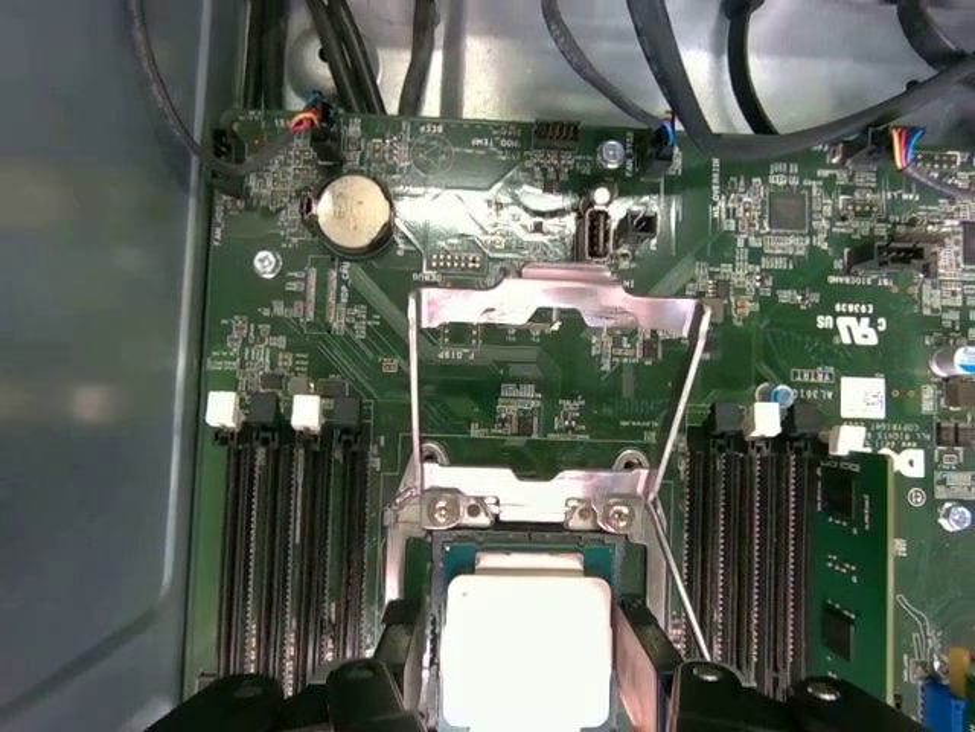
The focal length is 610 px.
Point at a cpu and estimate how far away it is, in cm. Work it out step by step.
Position in the image: (527, 632)
Endpoints: (439, 642), (613, 642)
Apparent size = 613 − 439 = 174 px
True size ≈ 4.3 cm
Distance from the camera = focal length × true size ÷ apparent size = 610 × 4.3 ÷ 174 = 15.1 cm
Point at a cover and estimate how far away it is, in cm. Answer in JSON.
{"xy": [556, 301], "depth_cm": 16.5}
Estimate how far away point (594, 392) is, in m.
0.17
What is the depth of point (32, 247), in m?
0.10
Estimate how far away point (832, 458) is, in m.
0.15
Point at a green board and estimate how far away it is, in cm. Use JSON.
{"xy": [505, 382], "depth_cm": 16.7}
